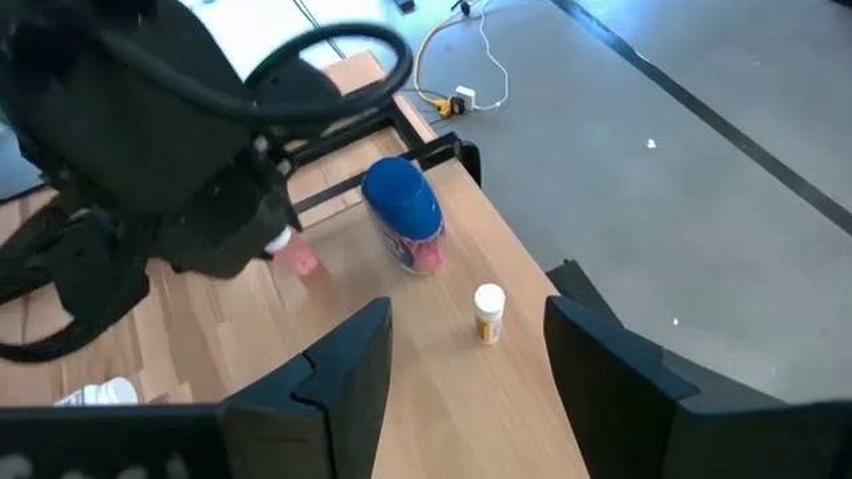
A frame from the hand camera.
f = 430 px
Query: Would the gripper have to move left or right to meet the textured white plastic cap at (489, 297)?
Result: right
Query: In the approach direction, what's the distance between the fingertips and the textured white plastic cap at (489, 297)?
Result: 13.4 cm
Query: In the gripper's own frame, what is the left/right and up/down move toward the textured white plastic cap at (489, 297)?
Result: right 2.2 cm, then down 6.8 cm
